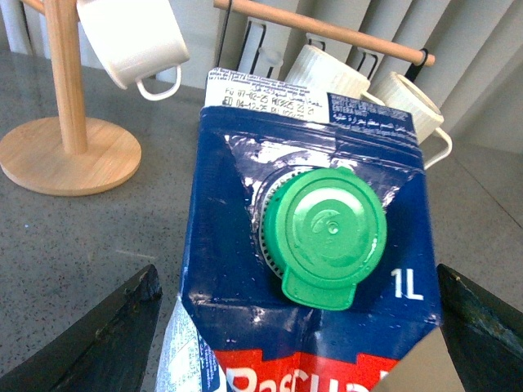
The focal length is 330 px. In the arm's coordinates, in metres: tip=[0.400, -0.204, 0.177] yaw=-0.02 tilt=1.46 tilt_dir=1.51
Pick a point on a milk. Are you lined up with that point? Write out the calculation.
Milk: at (310, 246)
Spot straight below the gripper: (289, 269)
Offset right in the picture ≈ -0.006 m (as if seen from straight overhead; perspective puts the point's pixel right of the landing spot)
Offset up in the picture ≈ -0.016 m (as if seen from straight overhead; perspective puts the point's pixel above the landing spot)
Picture right, in the arm's axes = (cos(yaw), sin(yaw)) = (cos(-0.02), sin(-0.02)) = (1.000, -0.020)
Picture up, in the arm's axes = (-sin(yaw), cos(yaw)) = (0.020, 1.000)
Move = offset right · picture right + offset up · picture up = -0.006 · (1.000, -0.020) + (-0.016) · (0.020, 1.000) = (-0.006, -0.016) m
Target = tip + move = (0.400, -0.204) + (-0.006, -0.016) = (0.394, -0.220) m
Length of the move = √((-0.006)² + (-0.016)²) = 0.017 m
Lined up (within 0.02 m)? 0.017 < 0.02, so yes
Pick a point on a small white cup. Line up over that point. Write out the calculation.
Small white cup: at (135, 37)
Spot straight below the gripper: (289, 269)
Offset right in the picture ≈ -0.110 m
Offset up in the picture ≈ 0.210 m
Picture right, in the arm's axes = (cos(yaw), sin(yaw)) = (cos(-0.02), sin(-0.02)) = (1.000, -0.020)
Picture up, in the arm's axes = (-sin(yaw), cos(yaw)) = (0.020, 1.000)
Move = offset right · picture right + offset up · picture up = -0.110 · (1.000, -0.020) + 0.210 · (0.020, 1.000) = (-0.106, 0.212) m
Target = tip + move = (0.400, -0.204) + (-0.106, 0.212) = (0.294, 0.008) m
Length of the move = √((-0.106)² + 0.212²) = 0.237 m
Already lined up (within 0.02 m)? 0.237 ≥ 0.02, so no
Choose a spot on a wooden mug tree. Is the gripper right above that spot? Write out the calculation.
Wooden mug tree: at (69, 123)
Spot straight below the gripper: (289, 269)
Offset right in the picture ≈ -0.165 m
Offset up in the picture ≈ 0.219 m
Picture right, in the arm's axes = (cos(yaw), sin(yaw)) = (cos(-0.02), sin(-0.02)) = (1.000, -0.020)
Picture up, in the arm's axes = (-sin(yaw), cos(yaw)) = (0.020, 1.000)
Move = offset right · picture right + offset up · picture up = -0.165 · (1.000, -0.020) + 0.219 · (0.020, 1.000) = (-0.161, 0.222) m
Target = tip + move = (0.400, -0.204) + (-0.161, 0.222) = (0.239, 0.018) m
Length of the move = √((-0.161)² + 0.222²) = 0.274 m
Lined up (within 0.02 m)? 0.274 ≥ 0.02, so no
